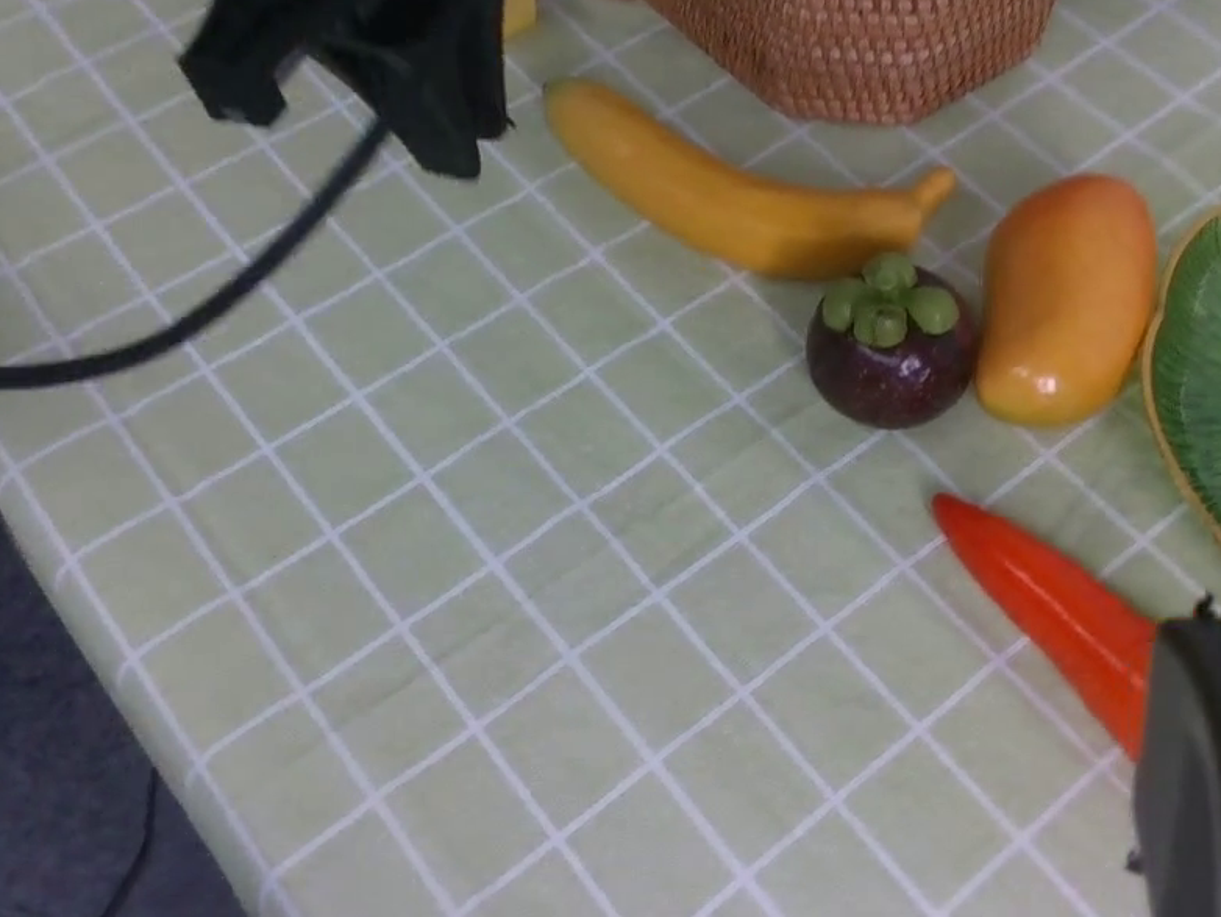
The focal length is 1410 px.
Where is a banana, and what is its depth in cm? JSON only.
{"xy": [790, 231], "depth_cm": 57.4}
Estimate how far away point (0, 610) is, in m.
1.31
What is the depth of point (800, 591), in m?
0.52
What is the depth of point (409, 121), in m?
0.41
